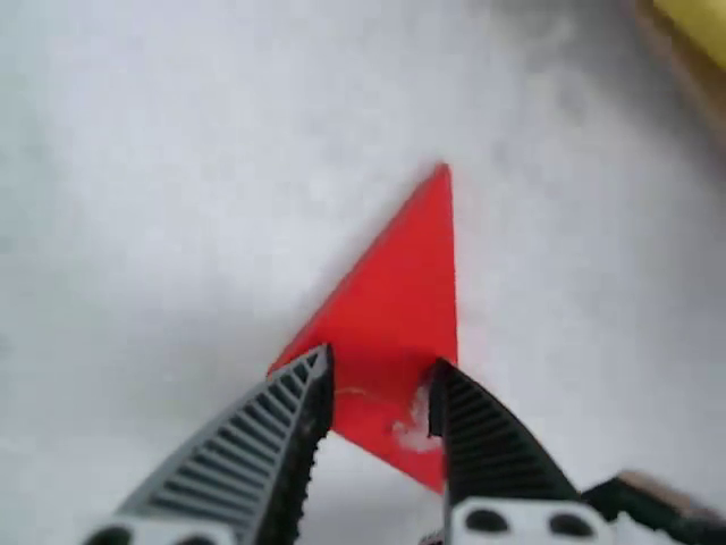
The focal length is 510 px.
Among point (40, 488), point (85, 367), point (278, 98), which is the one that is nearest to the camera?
point (278, 98)

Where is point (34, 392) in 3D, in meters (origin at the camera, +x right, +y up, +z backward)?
(-0.076, -0.030, -0.124)

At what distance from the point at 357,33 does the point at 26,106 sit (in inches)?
2.26

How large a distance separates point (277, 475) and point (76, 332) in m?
0.058

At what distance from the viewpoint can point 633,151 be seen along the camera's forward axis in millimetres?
93

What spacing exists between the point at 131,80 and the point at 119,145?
0.040ft

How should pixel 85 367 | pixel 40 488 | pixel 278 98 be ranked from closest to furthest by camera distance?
1. pixel 278 98
2. pixel 85 367
3. pixel 40 488

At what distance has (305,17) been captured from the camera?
0.262ft

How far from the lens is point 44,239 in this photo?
0.102 m

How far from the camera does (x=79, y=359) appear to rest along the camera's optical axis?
11.9 cm

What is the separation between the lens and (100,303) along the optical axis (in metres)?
0.111

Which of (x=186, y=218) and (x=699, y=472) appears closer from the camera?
(x=186, y=218)

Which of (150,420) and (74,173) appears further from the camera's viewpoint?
(150,420)

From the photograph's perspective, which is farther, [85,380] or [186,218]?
[85,380]

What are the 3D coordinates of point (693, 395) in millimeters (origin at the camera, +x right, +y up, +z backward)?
(85, -32, -128)

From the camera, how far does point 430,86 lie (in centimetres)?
8.6

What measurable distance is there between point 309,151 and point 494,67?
0.111 feet

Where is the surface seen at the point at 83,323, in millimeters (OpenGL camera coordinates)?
(-58, -12, -113)

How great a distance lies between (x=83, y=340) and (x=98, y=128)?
0.164 feet

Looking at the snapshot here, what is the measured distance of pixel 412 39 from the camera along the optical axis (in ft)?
0.268

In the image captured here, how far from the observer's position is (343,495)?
14.5 cm

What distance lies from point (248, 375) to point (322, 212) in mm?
46

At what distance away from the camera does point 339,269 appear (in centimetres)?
10.6
